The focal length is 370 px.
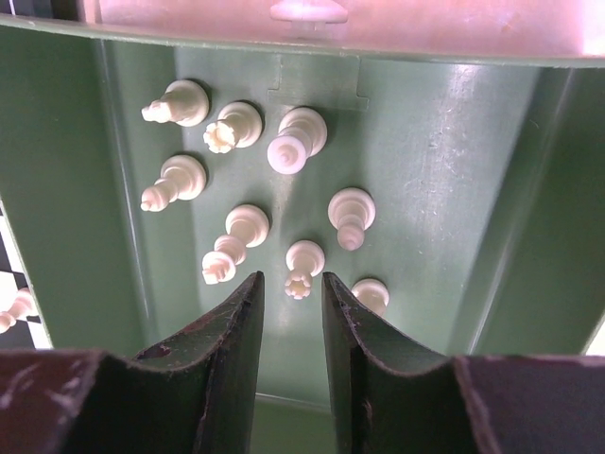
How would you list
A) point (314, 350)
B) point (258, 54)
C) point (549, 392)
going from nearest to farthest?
point (549, 392) < point (258, 54) < point (314, 350)

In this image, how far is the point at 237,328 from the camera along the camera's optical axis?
3.50 inches

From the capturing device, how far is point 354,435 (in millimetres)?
71

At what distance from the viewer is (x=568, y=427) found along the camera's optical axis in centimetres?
3.1

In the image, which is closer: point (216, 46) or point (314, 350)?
point (216, 46)

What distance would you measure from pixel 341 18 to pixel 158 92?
0.087 meters

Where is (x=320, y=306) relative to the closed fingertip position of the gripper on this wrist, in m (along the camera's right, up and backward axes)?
(0.013, -0.018, -0.037)

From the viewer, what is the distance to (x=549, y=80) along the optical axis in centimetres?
12.8

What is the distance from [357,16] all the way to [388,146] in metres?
0.048

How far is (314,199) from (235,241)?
1.54 inches

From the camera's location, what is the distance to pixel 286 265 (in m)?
0.178

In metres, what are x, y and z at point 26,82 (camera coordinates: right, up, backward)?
(-0.088, 0.047, -0.116)

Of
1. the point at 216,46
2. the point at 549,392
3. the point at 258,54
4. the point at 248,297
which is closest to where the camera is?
the point at 549,392

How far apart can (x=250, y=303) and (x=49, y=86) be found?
10.2cm

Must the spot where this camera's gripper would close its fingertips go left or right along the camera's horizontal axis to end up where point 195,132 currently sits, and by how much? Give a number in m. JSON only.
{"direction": "left", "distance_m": 0.041}

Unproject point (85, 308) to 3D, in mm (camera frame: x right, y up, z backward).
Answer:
(-92, -33, -156)

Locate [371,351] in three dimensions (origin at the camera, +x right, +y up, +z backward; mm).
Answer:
(14, -24, -74)

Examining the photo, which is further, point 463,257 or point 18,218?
point 463,257

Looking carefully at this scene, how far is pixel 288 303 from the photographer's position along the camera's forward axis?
7.39 inches

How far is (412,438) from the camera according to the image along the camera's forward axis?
0.046 metres

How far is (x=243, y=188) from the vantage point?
0.537 ft

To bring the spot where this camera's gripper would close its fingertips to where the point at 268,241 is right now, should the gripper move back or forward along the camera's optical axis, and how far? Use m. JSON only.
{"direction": "forward", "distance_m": 0.025}

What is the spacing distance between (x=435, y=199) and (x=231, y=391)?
0.377ft

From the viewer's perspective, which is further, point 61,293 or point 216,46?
point 61,293

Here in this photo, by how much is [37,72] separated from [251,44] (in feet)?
0.292

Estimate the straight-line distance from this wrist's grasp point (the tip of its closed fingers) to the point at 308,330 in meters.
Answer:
0.055

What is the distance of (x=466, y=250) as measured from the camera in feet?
0.527
